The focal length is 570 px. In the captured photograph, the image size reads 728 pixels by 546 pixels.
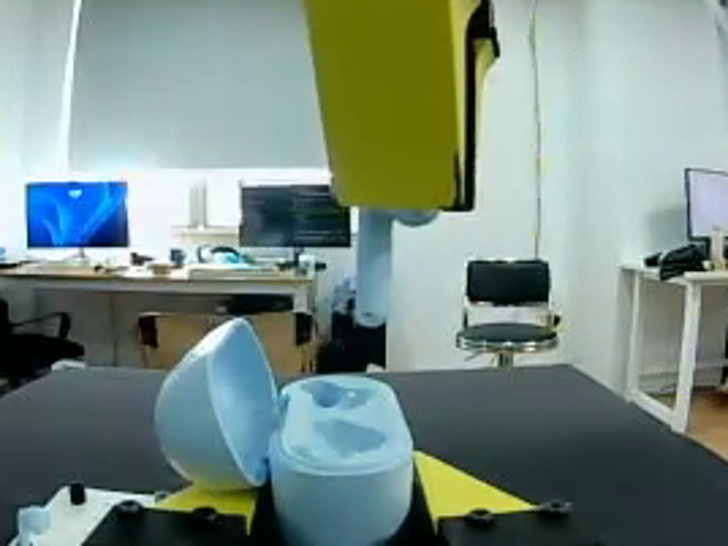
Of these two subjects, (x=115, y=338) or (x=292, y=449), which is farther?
(x=115, y=338)

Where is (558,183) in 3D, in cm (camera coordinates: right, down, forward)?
(104.0, -46.9, 291.2)

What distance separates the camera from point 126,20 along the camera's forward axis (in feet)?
9.191

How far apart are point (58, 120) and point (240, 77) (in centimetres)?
108.9

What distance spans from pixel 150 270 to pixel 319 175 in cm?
100.5

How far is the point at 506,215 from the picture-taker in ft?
9.549

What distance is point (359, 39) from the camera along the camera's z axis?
0.074m

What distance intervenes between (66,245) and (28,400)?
244.6cm

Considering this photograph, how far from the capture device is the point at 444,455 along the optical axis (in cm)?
44.8

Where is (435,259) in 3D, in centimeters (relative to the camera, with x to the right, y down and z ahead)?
(36.6, -6.8, 289.9)

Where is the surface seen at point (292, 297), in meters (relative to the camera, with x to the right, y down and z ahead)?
(-0.286, 0.098, 2.273)

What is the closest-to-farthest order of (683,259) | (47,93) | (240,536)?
(240,536) < (683,259) < (47,93)

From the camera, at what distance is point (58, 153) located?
283.2cm

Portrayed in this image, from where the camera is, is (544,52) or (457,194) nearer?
(457,194)

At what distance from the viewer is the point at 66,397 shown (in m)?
0.554

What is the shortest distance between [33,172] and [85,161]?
13.67 inches

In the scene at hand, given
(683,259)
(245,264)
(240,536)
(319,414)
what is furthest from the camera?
(245,264)

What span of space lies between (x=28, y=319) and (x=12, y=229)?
0.564 m

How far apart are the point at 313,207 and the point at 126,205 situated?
0.967 metres

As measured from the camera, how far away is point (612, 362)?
8.773 ft

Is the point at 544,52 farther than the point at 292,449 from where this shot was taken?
Yes

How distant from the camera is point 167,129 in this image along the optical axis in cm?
285.0

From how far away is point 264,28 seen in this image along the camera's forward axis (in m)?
2.837
